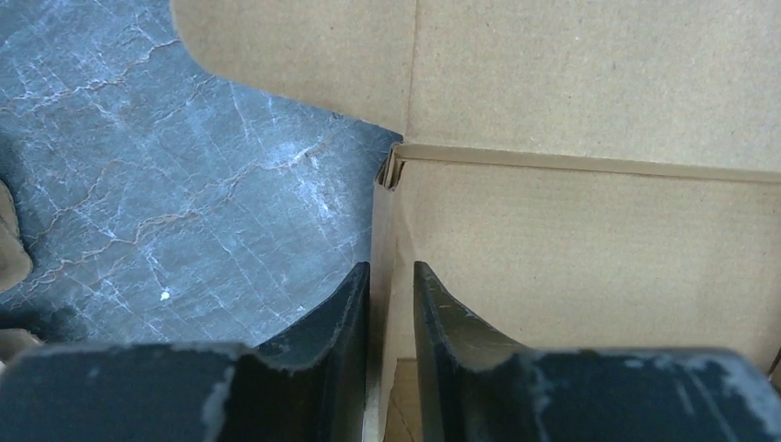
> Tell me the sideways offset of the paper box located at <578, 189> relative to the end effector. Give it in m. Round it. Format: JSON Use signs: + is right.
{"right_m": 0.07}
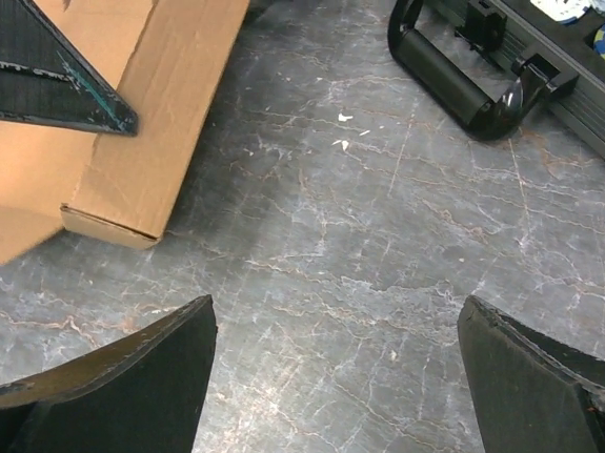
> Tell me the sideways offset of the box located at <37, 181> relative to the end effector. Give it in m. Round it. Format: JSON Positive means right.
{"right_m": -0.22}
